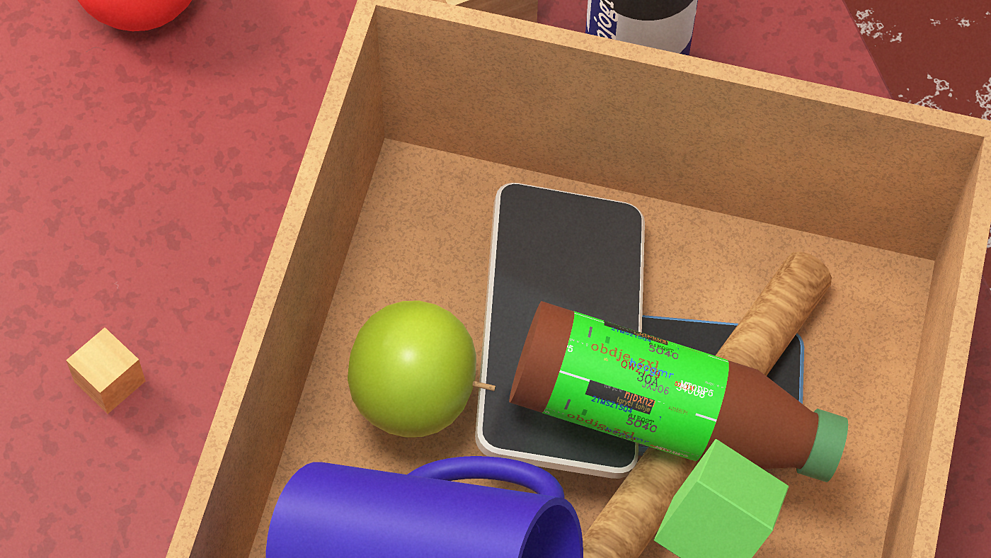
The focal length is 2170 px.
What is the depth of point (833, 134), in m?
1.00
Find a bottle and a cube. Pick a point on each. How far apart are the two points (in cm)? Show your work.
Bottle: pixel (668, 395), depth ≈ 93.6 cm
Cube: pixel (722, 508), depth ≈ 87.5 cm
Gap in the image plane ≈ 4.5 cm
Depth gap = 93.6 − 87.5 = 6.1 cm
Distance = √(gap in the image plane² + depth gap²) = √(4.5² + 6.1²) = 7.6 cm
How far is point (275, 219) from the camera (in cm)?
108.5
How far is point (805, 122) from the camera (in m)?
1.00
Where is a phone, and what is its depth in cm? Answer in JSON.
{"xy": [568, 272], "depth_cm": 103.2}
